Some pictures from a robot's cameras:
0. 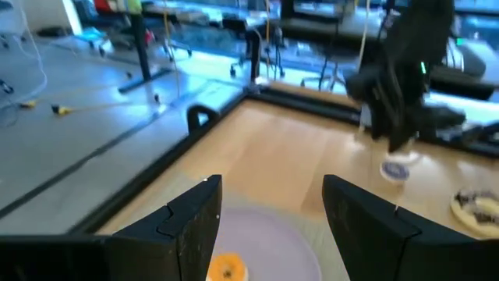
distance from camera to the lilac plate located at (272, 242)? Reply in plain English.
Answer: The lilac plate located at (272, 242) appears at a camera distance of 34 cm.
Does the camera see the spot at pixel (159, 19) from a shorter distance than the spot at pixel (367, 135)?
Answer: No.
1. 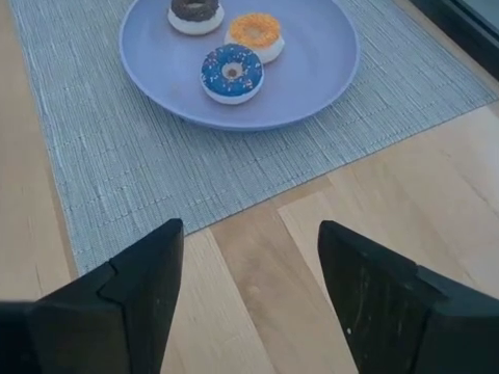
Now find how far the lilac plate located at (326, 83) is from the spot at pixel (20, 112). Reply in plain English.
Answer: The distance of the spot at pixel (20, 112) from the lilac plate located at (326, 83) is about 25 cm.
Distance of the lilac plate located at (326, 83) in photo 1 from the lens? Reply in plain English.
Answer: Measured from the camera, the lilac plate located at (326, 83) in photo 1 is 28 cm away.
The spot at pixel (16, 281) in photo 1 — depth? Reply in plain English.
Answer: The camera depth at the spot at pixel (16, 281) in photo 1 is 19 cm.
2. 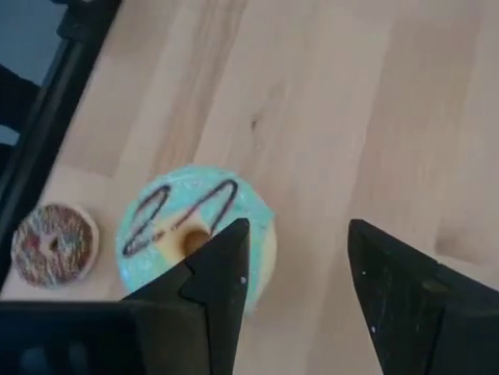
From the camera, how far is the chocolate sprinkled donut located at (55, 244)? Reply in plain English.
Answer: In camera coordinates, the chocolate sprinkled donut located at (55, 244) has a depth of 19 cm.
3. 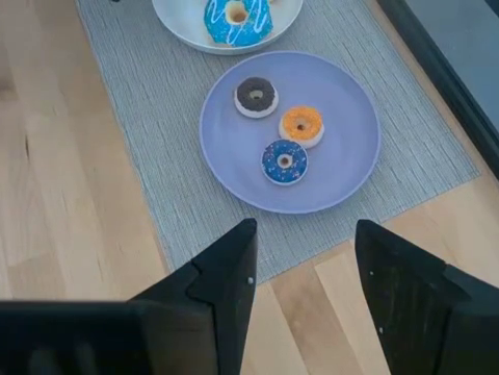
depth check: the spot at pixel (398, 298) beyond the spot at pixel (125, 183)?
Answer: No.
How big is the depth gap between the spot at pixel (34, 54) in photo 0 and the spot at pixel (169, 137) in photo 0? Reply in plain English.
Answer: Along the optical axis, the spot at pixel (34, 54) in photo 0 is offset behind the spot at pixel (169, 137) in photo 0 by 153 cm.
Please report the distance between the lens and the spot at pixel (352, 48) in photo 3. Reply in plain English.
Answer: Seen from the camera, the spot at pixel (352, 48) in photo 3 lies at a depth of 44 cm.
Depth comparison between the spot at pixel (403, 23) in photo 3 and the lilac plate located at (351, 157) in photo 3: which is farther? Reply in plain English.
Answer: Checking the spot at pixel (403, 23) in photo 3 against the lilac plate located at (351, 157) in photo 3, the farther from the camera turns out to be the spot at pixel (403, 23) in photo 3.
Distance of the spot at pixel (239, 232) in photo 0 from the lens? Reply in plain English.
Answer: The spot at pixel (239, 232) in photo 0 lies at roughly 35 cm from the camera.
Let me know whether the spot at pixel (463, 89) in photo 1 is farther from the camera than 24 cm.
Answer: Yes.
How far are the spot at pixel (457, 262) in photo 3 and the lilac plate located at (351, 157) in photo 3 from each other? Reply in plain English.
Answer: Measured point to point, the spot at pixel (457, 262) in photo 3 and the lilac plate located at (351, 157) in photo 3 are 16 cm apart.
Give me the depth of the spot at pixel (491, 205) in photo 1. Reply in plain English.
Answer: In camera coordinates, the spot at pixel (491, 205) in photo 1 has a depth of 26 cm.
